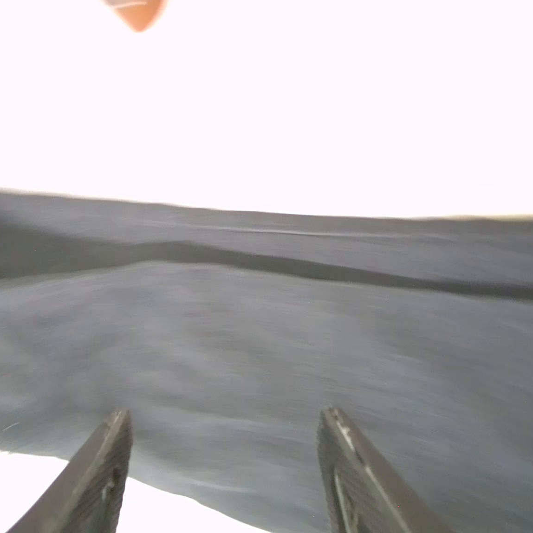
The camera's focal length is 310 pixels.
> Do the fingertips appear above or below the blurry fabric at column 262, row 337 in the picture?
In the picture, the fingertips are below the blurry fabric at column 262, row 337.
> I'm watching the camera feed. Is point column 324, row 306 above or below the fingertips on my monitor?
Point column 324, row 306 appears above the fingertips in the picture.
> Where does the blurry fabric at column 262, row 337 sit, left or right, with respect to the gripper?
The answer is right.
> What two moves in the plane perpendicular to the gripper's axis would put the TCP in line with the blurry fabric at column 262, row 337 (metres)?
Shift 0.025 m to the right and 0.046 m down.
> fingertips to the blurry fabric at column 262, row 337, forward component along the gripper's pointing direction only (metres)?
Roughly 0.093 m ahead of the tips.
